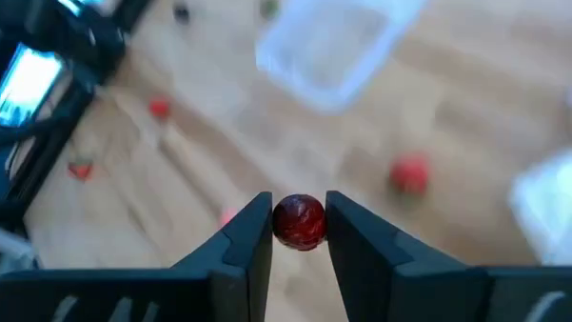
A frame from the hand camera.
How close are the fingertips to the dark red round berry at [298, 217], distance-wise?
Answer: 11 mm
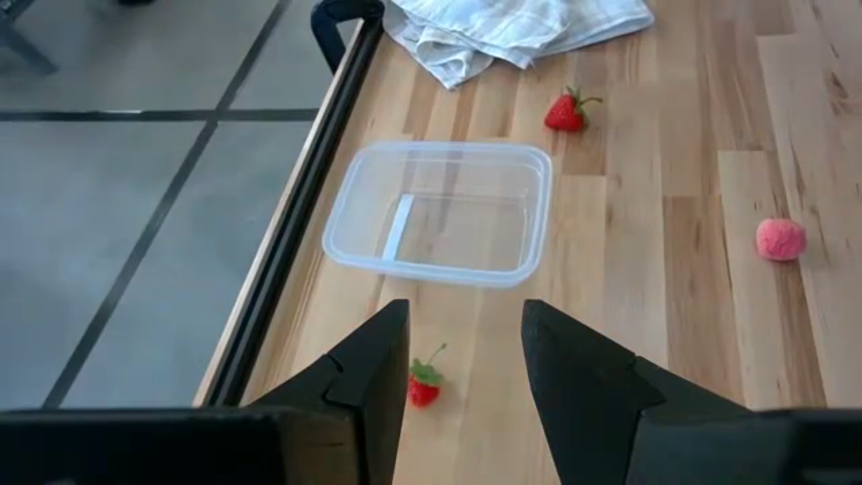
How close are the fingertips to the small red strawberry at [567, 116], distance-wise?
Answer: 352 mm
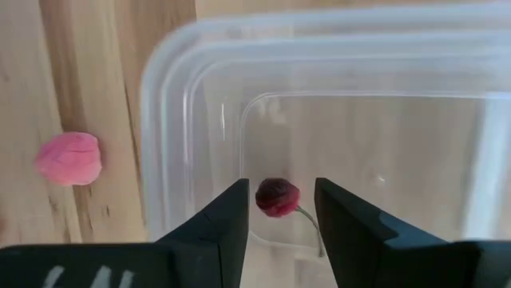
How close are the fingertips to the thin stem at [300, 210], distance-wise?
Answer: 29 mm
